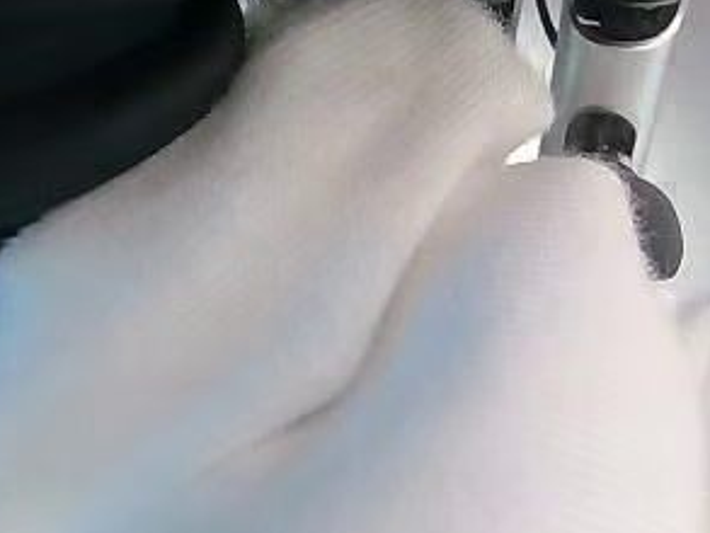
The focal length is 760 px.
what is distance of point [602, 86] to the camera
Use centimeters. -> Looks like 14.2cm.
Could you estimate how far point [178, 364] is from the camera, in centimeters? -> Maybe 8.4cm.
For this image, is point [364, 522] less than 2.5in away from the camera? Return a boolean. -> False
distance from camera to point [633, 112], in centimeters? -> 14.7cm.
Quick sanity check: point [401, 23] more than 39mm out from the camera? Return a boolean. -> True
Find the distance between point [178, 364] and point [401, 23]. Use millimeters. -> 45mm
